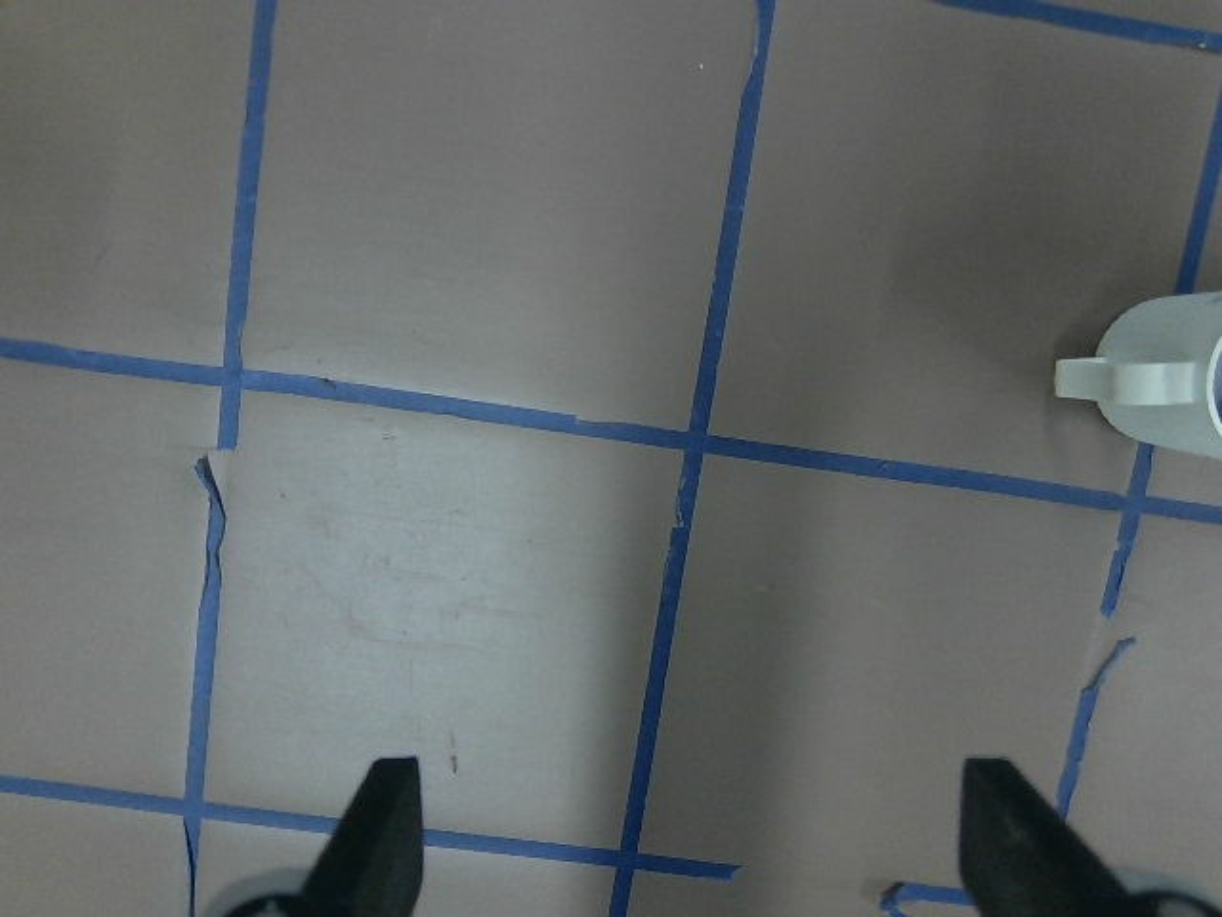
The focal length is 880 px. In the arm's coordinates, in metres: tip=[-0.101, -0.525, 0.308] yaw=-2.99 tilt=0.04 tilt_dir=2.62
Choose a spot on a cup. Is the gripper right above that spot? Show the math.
Cup: at (1152, 377)
Where the gripper would land: (621, 493)
Error right in the image ≈ 0.229 m
Error up in the image ≈ 0.063 m
Image right, in the arm's axes = (cos(yaw), sin(yaw)) = (cos(-2.99), sin(-2.99)) = (-0.989, -0.151)
Image up, in the arm's axes = (-sin(yaw), cos(yaw)) = (0.151, -0.989)
Move = error right · image right + error up · image up = 0.229 · (-0.989, -0.151) + 0.063 · (0.151, -0.989) = (-0.217, -0.097) m
Target = tip + move = (-0.101, -0.525) + (-0.217, -0.097) = (-0.318, -0.622) m
Distance to move = √((-0.217)² + (-0.097)²) = 0.238 m
Lined up (within 0.02 m)? 0.238 ≥ 0.02, so no
